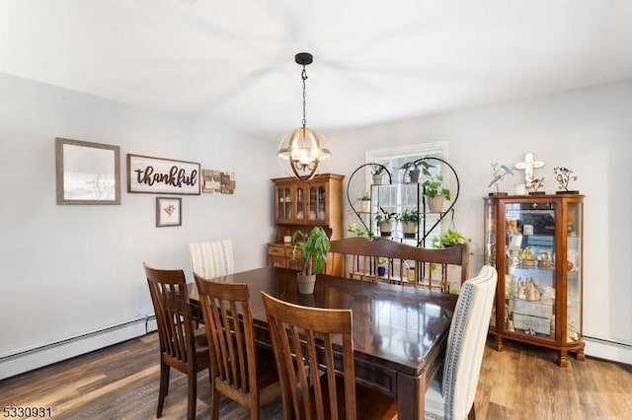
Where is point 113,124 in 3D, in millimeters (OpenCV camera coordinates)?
(-1978, -833, 3014)

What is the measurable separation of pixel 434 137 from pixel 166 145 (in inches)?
119

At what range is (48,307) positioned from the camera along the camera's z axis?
2641 mm

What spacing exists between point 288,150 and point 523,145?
242cm

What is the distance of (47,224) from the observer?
2627 millimetres

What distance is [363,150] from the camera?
411 centimetres

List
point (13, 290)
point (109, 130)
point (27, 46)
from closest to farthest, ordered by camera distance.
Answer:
point (27, 46)
point (13, 290)
point (109, 130)

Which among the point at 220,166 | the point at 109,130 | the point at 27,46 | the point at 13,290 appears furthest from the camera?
the point at 220,166

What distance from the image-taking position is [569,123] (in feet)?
9.37

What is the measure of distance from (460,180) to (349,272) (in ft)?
6.01

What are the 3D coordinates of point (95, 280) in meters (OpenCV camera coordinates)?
(-2.07, 0.66, 2.90)

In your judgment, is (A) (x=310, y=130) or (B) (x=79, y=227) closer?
(A) (x=310, y=130)

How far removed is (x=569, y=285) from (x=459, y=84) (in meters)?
2.04

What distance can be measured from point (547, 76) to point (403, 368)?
8.77 ft

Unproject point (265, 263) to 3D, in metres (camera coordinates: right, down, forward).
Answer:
(-0.75, 0.80, 4.59)

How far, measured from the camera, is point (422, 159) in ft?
11.6

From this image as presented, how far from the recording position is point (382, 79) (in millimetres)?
2572

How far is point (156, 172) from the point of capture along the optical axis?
331 cm

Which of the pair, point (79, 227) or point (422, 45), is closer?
point (422, 45)

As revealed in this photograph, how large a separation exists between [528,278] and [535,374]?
815 millimetres

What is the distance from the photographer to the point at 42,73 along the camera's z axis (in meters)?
2.43

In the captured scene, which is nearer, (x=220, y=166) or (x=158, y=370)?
(x=158, y=370)

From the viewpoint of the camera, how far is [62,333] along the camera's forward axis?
271cm
